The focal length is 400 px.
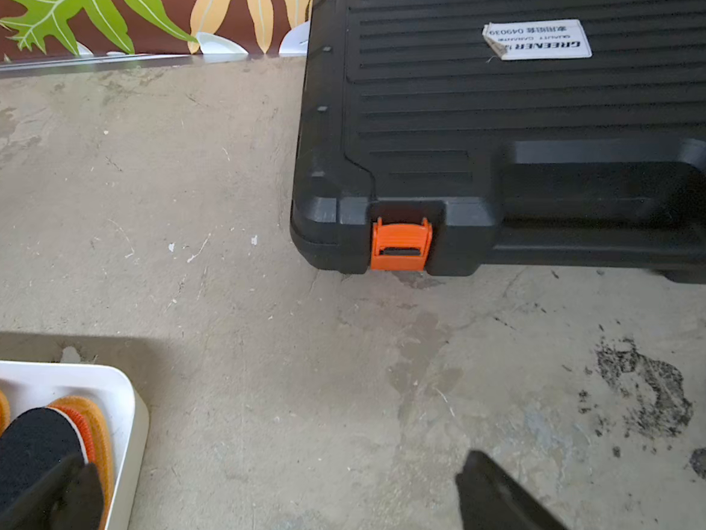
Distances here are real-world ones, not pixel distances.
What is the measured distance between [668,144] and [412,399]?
20.8 centimetres

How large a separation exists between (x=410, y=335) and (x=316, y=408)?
0.266 feet

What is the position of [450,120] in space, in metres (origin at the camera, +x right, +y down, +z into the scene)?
(0.062, -0.091, 0.285)

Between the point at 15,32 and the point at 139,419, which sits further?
the point at 15,32

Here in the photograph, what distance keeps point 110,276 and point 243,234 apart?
11.5 centimetres

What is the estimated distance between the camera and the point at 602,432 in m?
0.282

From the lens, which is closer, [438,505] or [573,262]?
[438,505]

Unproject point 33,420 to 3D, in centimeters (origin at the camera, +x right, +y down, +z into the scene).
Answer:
(-20.0, 9.2, 22.3)

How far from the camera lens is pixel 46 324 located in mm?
281

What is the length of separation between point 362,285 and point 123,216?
0.719 ft

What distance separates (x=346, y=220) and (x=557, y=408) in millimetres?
170

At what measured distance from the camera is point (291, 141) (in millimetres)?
380

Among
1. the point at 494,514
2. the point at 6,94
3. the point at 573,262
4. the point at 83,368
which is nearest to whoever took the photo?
the point at 494,514

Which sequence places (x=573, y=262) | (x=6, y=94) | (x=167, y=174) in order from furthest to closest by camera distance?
(x=6, y=94), (x=167, y=174), (x=573, y=262)

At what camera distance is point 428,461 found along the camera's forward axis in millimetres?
265

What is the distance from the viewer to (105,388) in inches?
9.99

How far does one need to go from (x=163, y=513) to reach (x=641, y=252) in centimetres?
32.2

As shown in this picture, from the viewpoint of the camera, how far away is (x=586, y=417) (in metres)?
0.286

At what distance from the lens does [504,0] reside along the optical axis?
348 millimetres

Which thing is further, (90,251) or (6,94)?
(6,94)

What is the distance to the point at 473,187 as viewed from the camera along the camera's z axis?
0.849ft

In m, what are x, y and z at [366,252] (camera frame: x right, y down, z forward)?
(0.006, -0.009, 0.276)

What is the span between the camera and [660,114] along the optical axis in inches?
11.33
